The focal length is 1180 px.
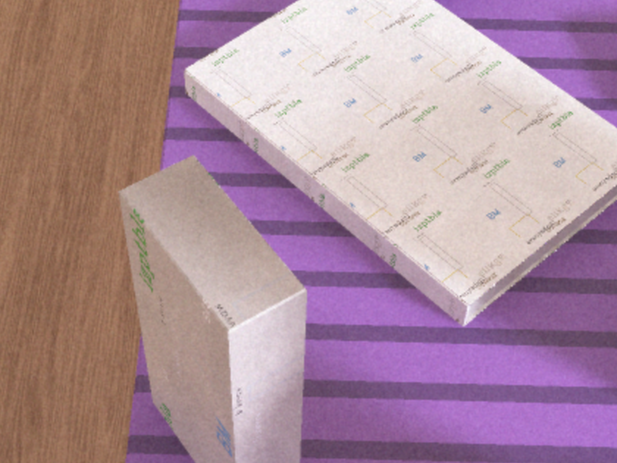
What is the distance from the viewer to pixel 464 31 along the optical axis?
2.580 feet

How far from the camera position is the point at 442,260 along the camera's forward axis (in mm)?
669

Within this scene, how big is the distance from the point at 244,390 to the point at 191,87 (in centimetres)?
32.0

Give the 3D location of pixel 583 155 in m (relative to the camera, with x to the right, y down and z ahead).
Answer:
(0.168, -0.047, 0.721)

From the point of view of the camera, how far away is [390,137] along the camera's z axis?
2.383ft

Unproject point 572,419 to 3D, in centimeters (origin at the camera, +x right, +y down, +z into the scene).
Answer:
(14.2, 10.2, 63.1)

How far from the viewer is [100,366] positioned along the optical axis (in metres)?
1.44

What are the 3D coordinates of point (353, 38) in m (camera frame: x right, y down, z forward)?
(0.029, -0.126, 0.779)

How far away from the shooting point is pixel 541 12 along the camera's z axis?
2.729 ft

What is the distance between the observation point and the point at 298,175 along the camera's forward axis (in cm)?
71.7

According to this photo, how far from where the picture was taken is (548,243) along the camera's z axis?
690 millimetres

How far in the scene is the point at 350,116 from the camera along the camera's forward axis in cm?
73.6

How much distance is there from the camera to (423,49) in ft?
2.54
